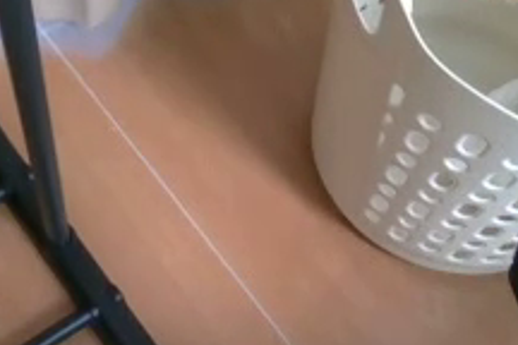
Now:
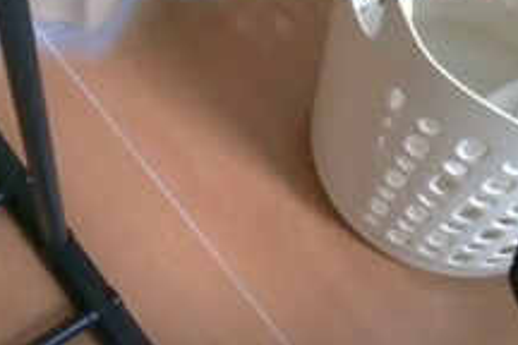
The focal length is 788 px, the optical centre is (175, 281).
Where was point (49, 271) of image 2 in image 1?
[50, 268]
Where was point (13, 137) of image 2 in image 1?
[15, 134]
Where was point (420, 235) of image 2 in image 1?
[421, 233]
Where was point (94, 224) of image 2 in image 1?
[96, 221]
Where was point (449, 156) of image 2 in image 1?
[449, 153]
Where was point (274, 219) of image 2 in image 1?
[275, 217]
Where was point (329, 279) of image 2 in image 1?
[330, 276]
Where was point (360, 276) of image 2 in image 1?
[361, 274]
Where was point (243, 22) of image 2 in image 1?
[244, 21]
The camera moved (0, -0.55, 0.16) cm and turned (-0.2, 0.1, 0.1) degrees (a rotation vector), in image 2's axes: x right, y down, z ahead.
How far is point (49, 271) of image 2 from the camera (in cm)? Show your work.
Match in image 1: (50, 268)
Lens distortion: small
Corrected for the turn = (50, 268) rotated by (0.2, -0.1, -0.1) degrees = (49, 265)
Shift in y = 265 - 271 = -6 px, too small to triangulate
Estimated depth ~ 84.7 cm
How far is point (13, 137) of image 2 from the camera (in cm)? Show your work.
Match in image 1: (15, 134)
Lens distortion: small
Corrected for the turn = (15, 134) rotated by (0.2, -0.1, -0.1) degrees = (13, 131)
Shift in y = 131 - 137 = -6 px, too small to triangulate
Estimated depth ~ 89.9 cm
